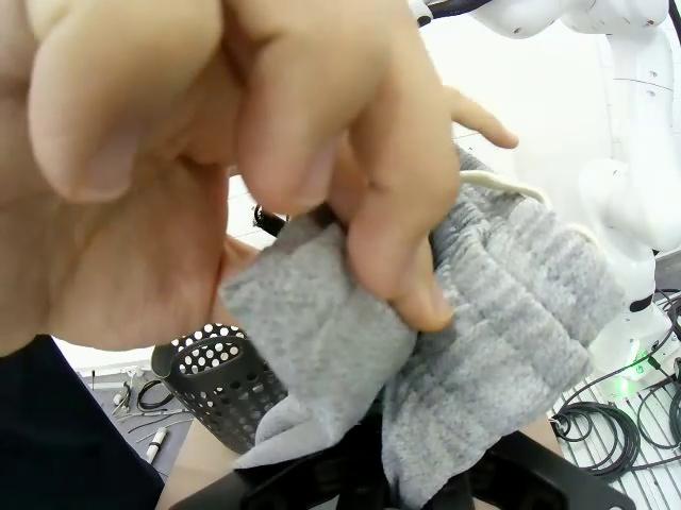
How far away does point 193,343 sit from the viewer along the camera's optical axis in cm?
57.8

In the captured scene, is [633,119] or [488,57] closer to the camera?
[633,119]

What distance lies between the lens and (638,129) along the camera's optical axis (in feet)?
1.302

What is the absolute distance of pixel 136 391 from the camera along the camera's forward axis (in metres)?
2.027

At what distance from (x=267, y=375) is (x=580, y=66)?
180.4 centimetres

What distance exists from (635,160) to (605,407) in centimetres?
42.3

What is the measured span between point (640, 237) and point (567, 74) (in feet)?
4.430

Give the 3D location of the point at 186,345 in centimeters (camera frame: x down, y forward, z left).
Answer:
(13.6, 56.9, 24.3)

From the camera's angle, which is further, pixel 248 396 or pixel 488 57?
pixel 488 57

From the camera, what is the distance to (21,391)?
1.180 ft

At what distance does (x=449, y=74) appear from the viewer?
5.002ft

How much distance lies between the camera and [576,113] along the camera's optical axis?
4.785 ft

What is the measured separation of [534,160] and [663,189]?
1339mm

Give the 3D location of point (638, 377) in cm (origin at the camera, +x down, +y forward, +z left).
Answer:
(22.4, 54.9, -57.1)

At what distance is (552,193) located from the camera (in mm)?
1648

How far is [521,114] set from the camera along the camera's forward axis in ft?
5.001

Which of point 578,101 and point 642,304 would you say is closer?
point 642,304
